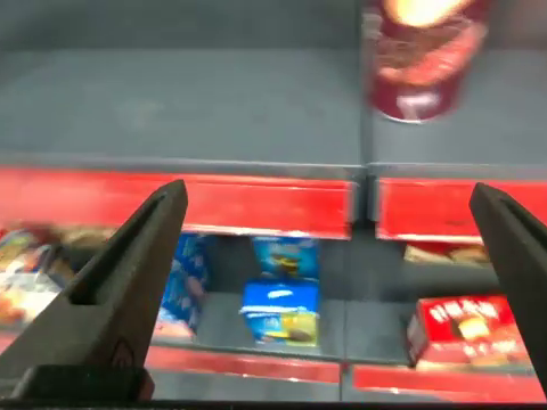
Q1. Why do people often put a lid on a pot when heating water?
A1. A lid keeps heat in, so the water boils sooner.

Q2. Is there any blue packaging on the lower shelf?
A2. Yes, there are blue packages on the lower shelf.

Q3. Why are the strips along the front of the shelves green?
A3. They aren't green; the strips are red.

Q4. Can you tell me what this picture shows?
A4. It shows a blurry close view of grey shelves with red front strips, holding a few colourful packaged goods, with two dark gripper fingers reaching in from the sides.

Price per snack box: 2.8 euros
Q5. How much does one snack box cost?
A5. One snack box costs 2.8 euros.

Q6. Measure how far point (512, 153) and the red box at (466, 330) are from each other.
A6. 30 centimeters

